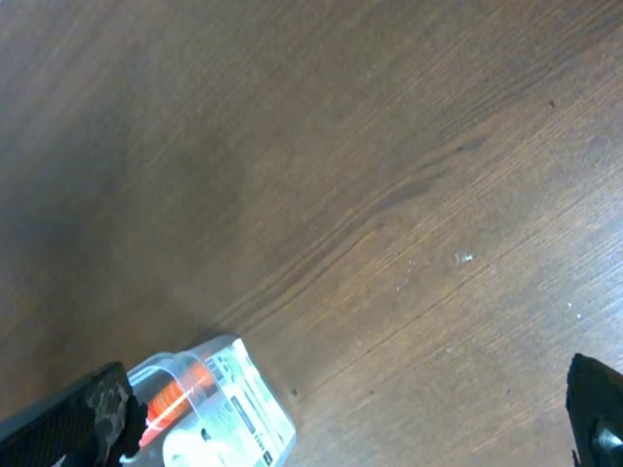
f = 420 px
1. What's the range from the camera to the surface at [104, 103]?
Around 40.5 centimeters
2. What's the range from the camera to the surface at [310, 138]?
Around 34.3 centimeters
3. What's the range from the camera to the surface at [99, 424]?
Around 7.9 centimeters
4. What's the range from the camera to the surface at [72, 131]?
Around 41.9 centimeters
5. What's the range from the camera to the surface at [444, 432]?
Around 32.5 centimeters
6. What's the range from the camera to the surface at [131, 437]?
Around 9.1 centimeters
7. What distance separates the surface at [335, 326] from the camera?
Around 34.7 centimeters
8. how far the surface at [99, 424] from the surface at [131, 437]
Around 1.4 centimeters
